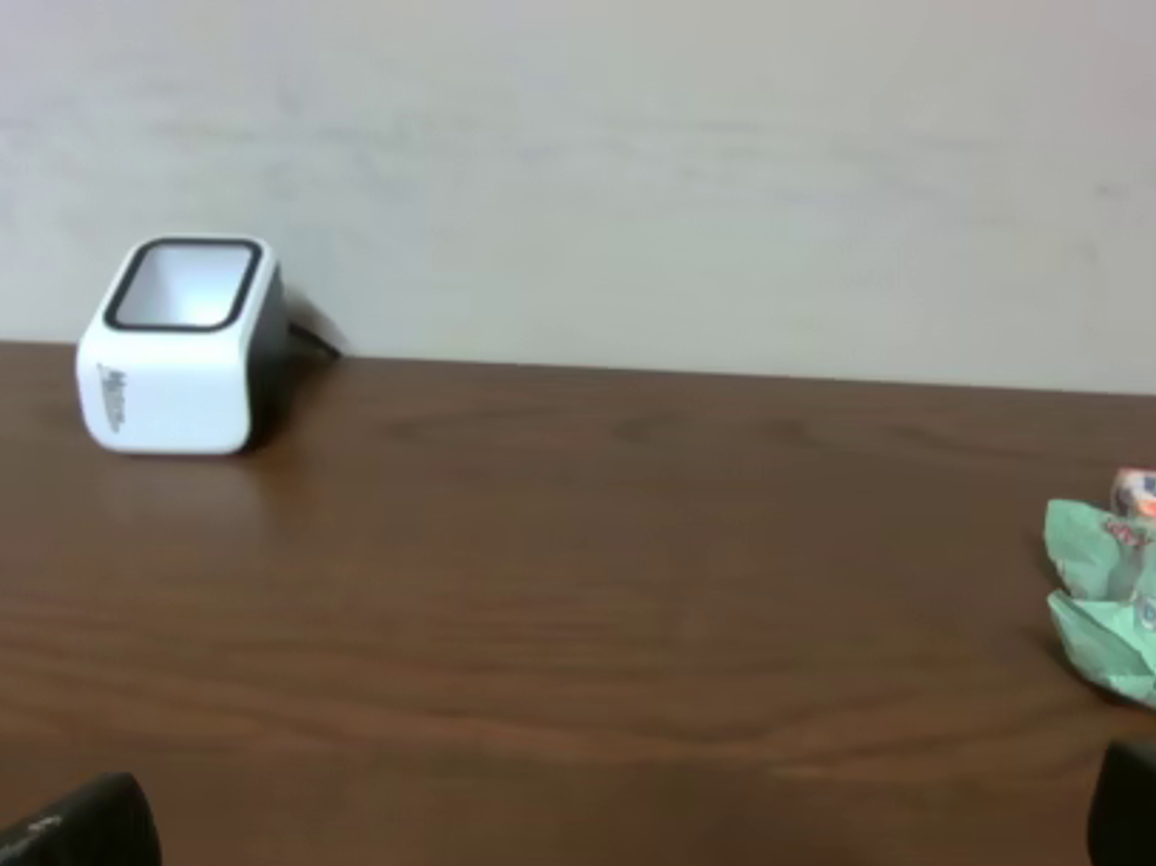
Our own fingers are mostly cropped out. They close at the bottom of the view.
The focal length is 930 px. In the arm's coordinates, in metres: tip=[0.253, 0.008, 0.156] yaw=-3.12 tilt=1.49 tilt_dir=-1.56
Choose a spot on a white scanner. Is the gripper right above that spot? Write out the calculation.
White scanner: at (186, 350)
Spot straight below the gripper: below the image
Gap right in the image ≈ -0.210 m
Gap up in the image ≈ 0.384 m
Image right, in the arm's axes = (cos(yaw), sin(yaw)) = (cos(-3.12), sin(-3.12)) = (-1.000, -0.022)
Image up, in the arm's axes = (-sin(yaw), cos(yaw)) = (0.022, -1.000)
Move = gap right × image right + gap up × image up = -0.210 × (-1.000, -0.022) + 0.384 × (0.022, -1.000) = (0.218, -0.379) m
Target = tip + move = (0.253, 0.008) + (0.218, -0.379) = (0.471, -0.371) m
Distance to move = √(0.218² + (-0.379)²) = 0.437 m
Lined up (within 0.02 m)? 0.437 ≥ 0.02, so no
